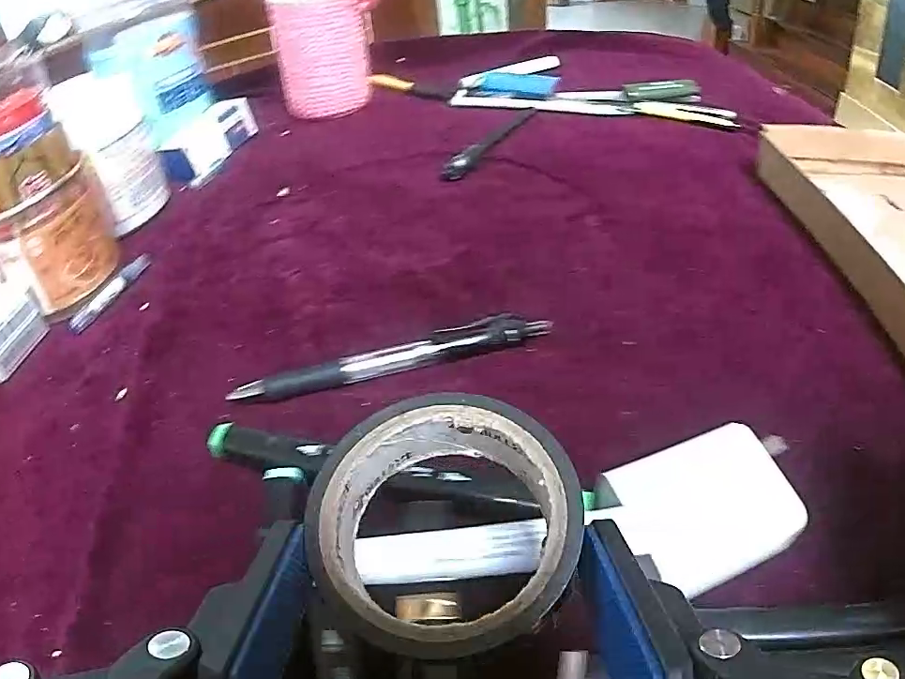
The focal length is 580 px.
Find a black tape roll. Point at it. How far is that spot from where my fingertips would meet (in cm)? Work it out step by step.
Where the fingertips would meet: pixel (441, 529), depth ≈ 13.1 cm
Black tape roll: pixel (432, 426), depth ≈ 12.5 cm
Ahead = object depth - fingertip depth = 12.5 - 13.1 = -0.6 cm
Right of the fingertips ≈ -0.2 cm
Down from the fingertips ≈ -2.4 cm
Distance = √(ahead² + right² + down²) = √((-0.6)² + (-0.2)² + (-2.4)²) = 2.5 cm
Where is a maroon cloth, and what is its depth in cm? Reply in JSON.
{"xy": [78, 527], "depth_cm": 20.2}
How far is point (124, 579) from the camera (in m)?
0.186
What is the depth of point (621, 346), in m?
0.251
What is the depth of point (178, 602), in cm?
18.0
